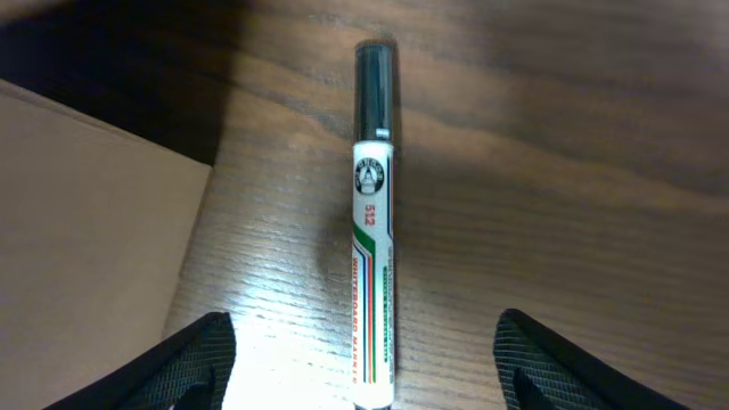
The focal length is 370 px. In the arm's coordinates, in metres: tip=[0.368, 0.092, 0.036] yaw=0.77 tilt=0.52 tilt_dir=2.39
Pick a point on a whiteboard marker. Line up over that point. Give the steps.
Whiteboard marker: at (373, 228)
Where the gripper would land: (363, 313)
Offset right in the picture: about 0.003 m
Offset up in the picture: about 0.029 m
Picture right, in the arm's axes = (cos(yaw), sin(yaw)) = (cos(0.77), sin(0.77)) = (0.718, 0.696)
Picture up, in the arm's axes = (-sin(yaw), cos(yaw)) = (-0.696, 0.718)
Move = offset right * picture right + offset up * picture up = 0.003 * (0.718, 0.696) + 0.029 * (-0.696, 0.718) = (-0.018, 0.023) m
New position = tip + move = (0.368, 0.092) + (-0.018, 0.023) = (0.350, 0.115) m
Length of the move = sqrt((-0.018)^2 + 0.023^2) = 0.029 m
Lined up already (within 0.02 m)? 0.029 >= 0.02, so no
